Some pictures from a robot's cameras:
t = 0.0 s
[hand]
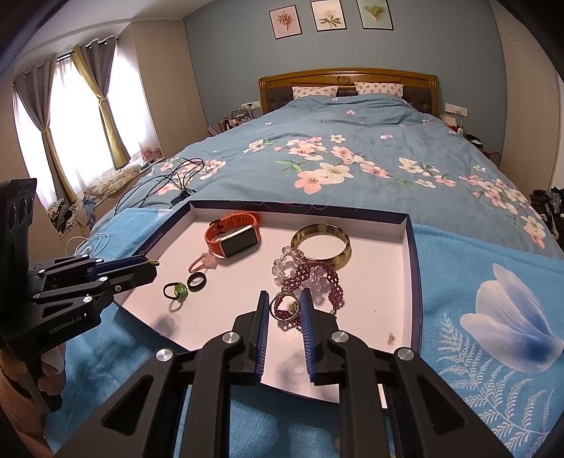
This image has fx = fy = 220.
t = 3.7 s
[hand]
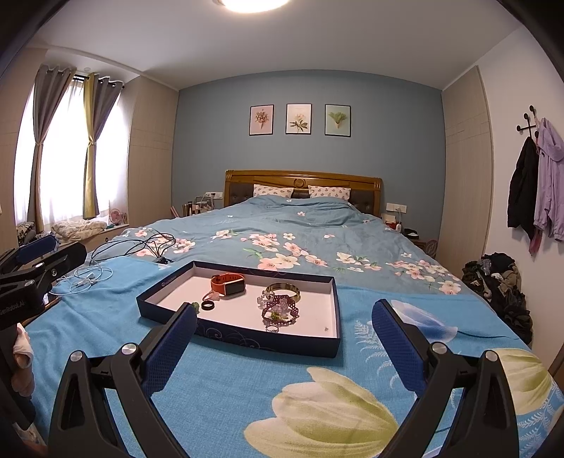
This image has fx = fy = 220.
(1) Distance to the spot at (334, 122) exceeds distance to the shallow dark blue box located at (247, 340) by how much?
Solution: 189.0 centimeters
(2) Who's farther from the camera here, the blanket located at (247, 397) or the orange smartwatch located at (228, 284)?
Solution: the orange smartwatch
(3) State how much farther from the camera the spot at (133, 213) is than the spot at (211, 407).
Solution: 200.4 centimeters
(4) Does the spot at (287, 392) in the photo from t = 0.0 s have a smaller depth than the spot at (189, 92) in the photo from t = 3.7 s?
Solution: yep
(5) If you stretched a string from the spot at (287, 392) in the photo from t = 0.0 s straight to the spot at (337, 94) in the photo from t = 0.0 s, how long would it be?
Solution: 214.6 centimeters
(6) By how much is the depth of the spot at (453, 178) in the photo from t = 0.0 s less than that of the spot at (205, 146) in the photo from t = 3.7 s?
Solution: 203.4 centimeters
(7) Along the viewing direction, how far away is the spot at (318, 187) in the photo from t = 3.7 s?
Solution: 218.7 centimeters
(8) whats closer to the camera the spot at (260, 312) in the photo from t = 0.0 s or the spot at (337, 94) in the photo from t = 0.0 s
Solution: the spot at (260, 312) in the photo from t = 0.0 s
